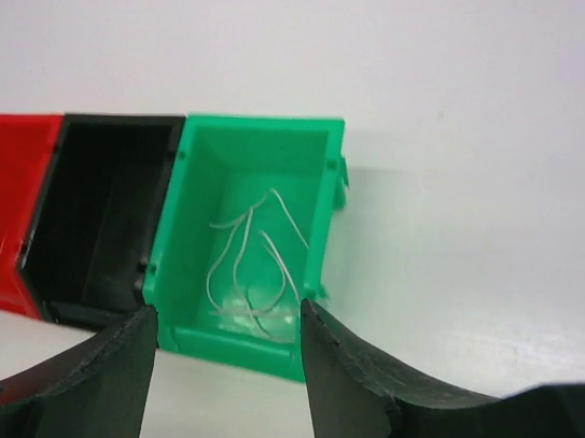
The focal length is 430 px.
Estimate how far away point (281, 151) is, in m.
0.326
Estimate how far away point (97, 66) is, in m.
0.478
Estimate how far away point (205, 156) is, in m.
0.337
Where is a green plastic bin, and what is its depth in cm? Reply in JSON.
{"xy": [234, 160], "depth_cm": 35.9}
